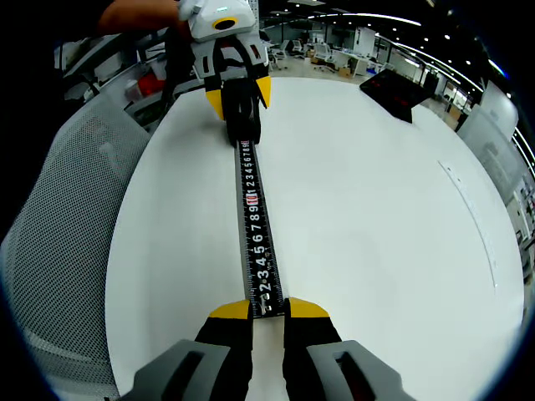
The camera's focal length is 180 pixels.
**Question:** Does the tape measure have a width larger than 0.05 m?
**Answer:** no

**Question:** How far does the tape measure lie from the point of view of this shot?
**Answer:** ~0.12 m

